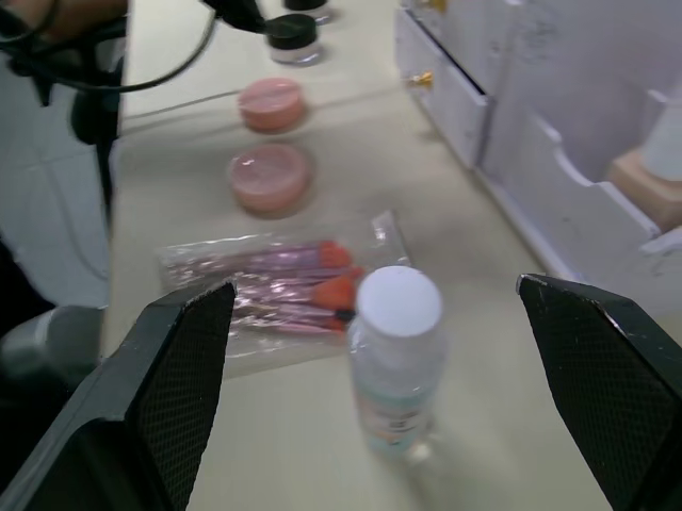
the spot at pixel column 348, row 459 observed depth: 172 millimeters
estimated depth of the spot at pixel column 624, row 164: 172 millimeters
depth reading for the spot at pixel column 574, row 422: 80 millimeters
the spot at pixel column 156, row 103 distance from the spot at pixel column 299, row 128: 149 millimeters
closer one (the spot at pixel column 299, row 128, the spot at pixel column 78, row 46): the spot at pixel column 299, row 128
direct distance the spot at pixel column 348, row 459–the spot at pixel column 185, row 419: 121 millimeters
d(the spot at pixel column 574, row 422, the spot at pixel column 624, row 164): 137 millimeters
